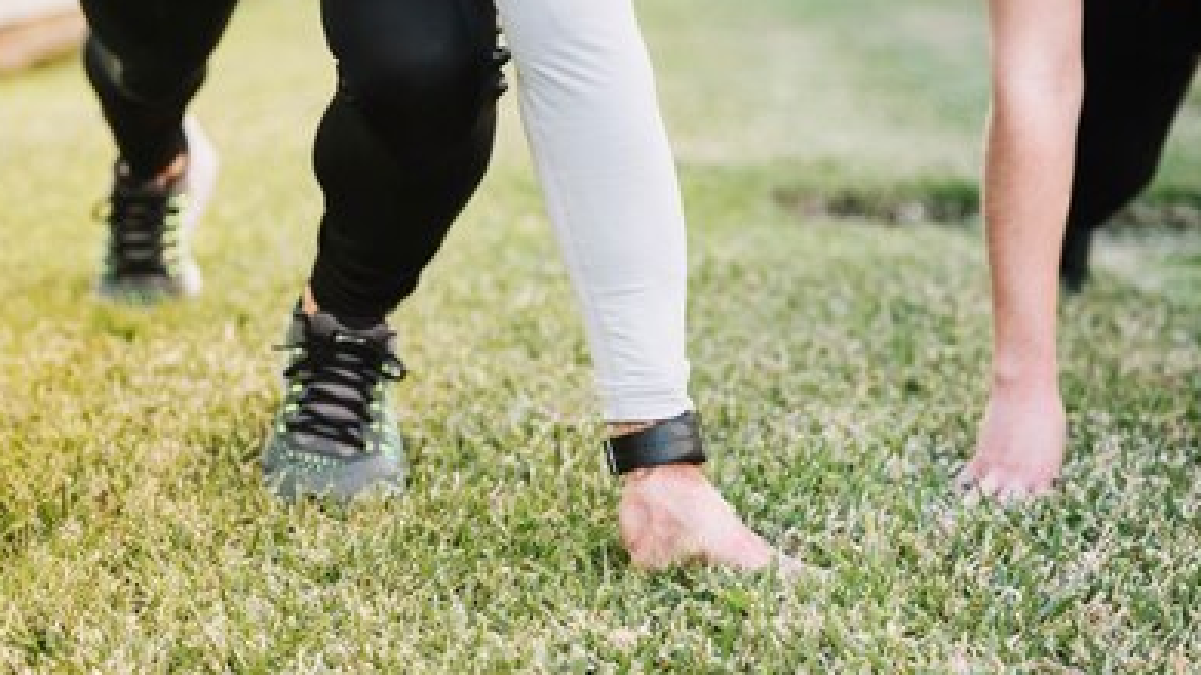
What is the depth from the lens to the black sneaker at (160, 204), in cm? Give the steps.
Edge pixels: (187, 118), (162, 302)
Real size across the line of sight ≈ 34.1 cm
Size in pixels = √((187 - 162)² + (302 - 118)²) = 186 px
Focal length ≈ 1680 px
Depth = focal length × real size / size in pixels = 1680 × 34.1 / 186 = 308.0 cm
